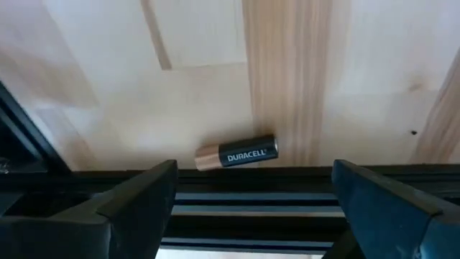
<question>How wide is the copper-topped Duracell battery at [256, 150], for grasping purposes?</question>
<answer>~1.3cm.</answer>
